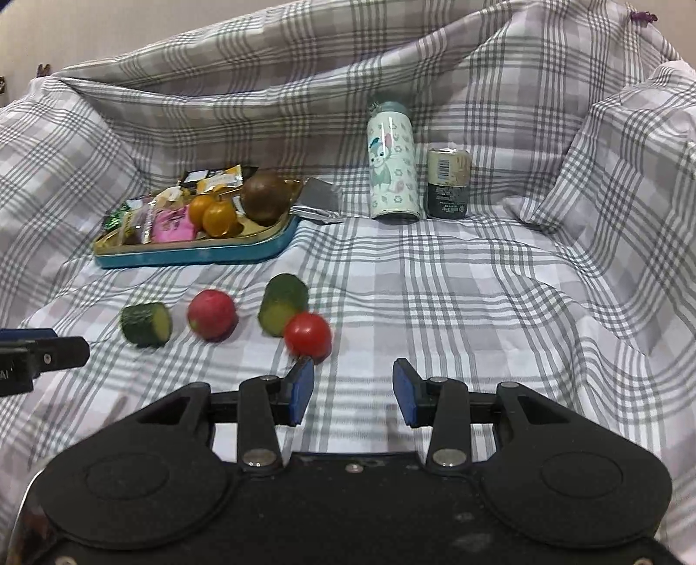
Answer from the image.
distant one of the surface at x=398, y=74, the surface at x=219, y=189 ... The surface at x=219, y=189.
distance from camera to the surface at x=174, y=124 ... 42.5 centimetres.
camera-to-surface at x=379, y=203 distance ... 39.5 centimetres.
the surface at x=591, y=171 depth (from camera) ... 30.5 centimetres.
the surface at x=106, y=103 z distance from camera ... 38.3 centimetres.
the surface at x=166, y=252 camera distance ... 33.2 centimetres.
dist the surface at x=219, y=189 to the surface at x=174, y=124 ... 15.5 centimetres.
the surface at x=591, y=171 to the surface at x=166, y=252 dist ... 52.2 centimetres.
